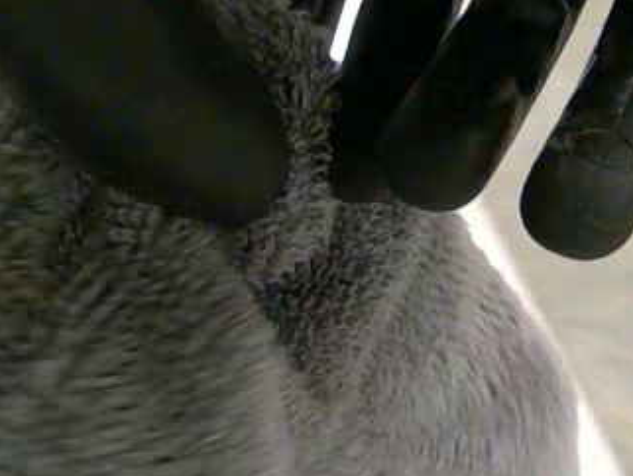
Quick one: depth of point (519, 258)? 75.2 centimeters
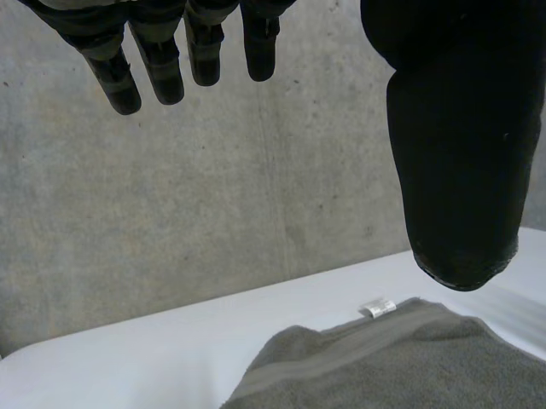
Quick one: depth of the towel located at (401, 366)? 41.1 centimeters
